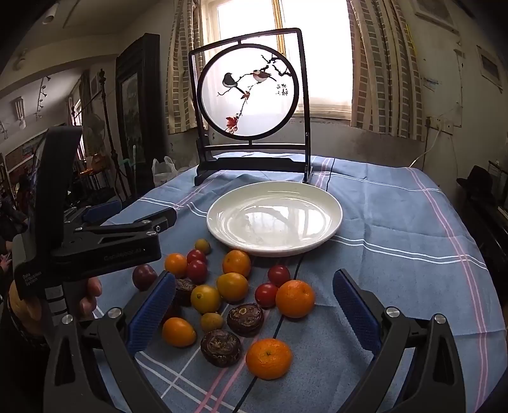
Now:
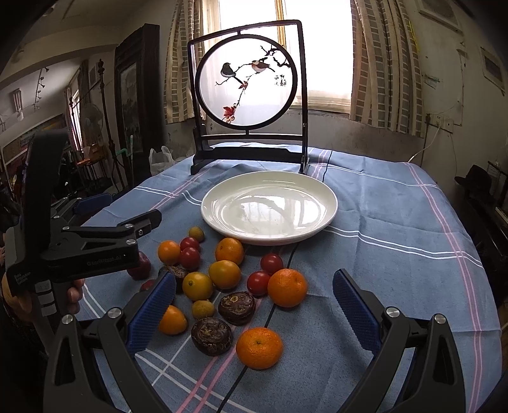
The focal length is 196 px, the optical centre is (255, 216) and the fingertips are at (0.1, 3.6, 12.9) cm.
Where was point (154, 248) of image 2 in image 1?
[161, 261]
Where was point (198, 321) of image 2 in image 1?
[207, 334]
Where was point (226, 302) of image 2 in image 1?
[234, 315]
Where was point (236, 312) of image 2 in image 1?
[244, 324]
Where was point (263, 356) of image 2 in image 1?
[273, 366]
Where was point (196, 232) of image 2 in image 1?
[202, 244]
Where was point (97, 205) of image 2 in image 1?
[106, 213]
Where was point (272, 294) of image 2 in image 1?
[280, 306]
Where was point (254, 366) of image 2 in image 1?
[264, 376]
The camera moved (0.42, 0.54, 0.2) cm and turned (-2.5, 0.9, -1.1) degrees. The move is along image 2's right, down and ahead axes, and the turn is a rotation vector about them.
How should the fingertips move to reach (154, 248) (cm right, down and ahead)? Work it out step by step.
In image 1: (161, 261)
Lens distortion: too large to triangulate
Estimated depth ≈ 30.9 cm
Right of the camera ≈ -17.7 cm
Down from the camera ≈ 5.7 cm
Offset = (right, down, depth) - fingertips = (-17.7, 5.7, 30.9) - (0.1, 3.6, 12.9) = (-17.8, 2.1, 18.0) cm
Would the fingertips close on that exact spot? no
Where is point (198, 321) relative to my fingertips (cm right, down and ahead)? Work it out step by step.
In image 1: (207, 334)
Lens distortion: too large to triangulate
Estimated depth ≈ 17.8 cm
Right of the camera ≈ -6.0 cm
Down from the camera ≈ 11.1 cm
Offset = (right, down, depth) - fingertips = (-6.0, 11.1, 17.8) - (0.1, 3.6, 12.9) = (-6.1, 7.5, 4.9) cm
Would the fingertips close on that exact spot? no
